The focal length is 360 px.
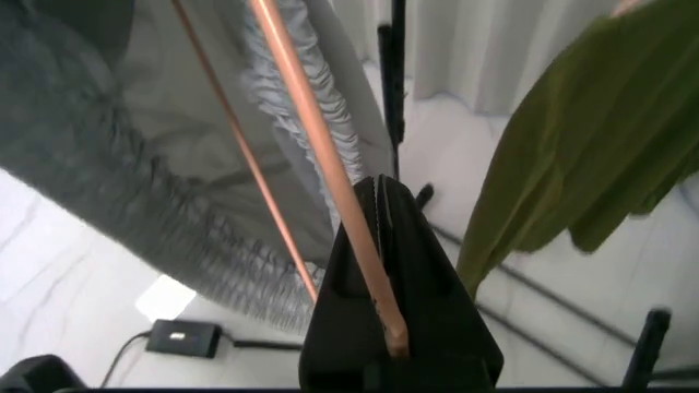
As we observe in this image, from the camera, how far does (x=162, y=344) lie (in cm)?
104.6

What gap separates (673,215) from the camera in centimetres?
108.9

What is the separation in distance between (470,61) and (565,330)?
3.001 feet

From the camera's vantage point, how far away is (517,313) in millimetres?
1006

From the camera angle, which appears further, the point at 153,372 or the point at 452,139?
the point at 452,139

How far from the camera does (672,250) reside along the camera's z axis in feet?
3.40

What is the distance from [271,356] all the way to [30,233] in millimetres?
1131

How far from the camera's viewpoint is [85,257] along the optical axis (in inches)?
50.54

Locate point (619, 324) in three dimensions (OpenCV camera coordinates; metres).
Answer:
(0.752, 0.359, 0.954)

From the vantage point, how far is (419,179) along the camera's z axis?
1277 millimetres

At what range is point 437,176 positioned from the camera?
1272 millimetres

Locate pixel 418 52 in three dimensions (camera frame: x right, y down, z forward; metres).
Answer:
(0.266, -0.531, 1.306)

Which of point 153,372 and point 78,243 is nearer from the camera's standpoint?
point 153,372

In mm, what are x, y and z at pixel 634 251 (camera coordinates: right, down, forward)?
(869, 172, 1049)

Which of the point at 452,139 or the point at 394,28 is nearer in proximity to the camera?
the point at 394,28

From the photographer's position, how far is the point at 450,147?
4.359ft

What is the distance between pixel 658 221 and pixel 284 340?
1.22 metres

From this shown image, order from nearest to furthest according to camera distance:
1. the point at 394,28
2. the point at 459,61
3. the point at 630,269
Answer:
1. the point at 394,28
2. the point at 630,269
3. the point at 459,61

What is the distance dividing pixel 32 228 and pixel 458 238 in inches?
64.22

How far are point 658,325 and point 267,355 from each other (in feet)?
3.55

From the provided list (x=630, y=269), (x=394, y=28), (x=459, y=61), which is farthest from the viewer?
(x=459, y=61)

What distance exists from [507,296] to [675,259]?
20.07 inches

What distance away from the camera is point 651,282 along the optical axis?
3.278 feet
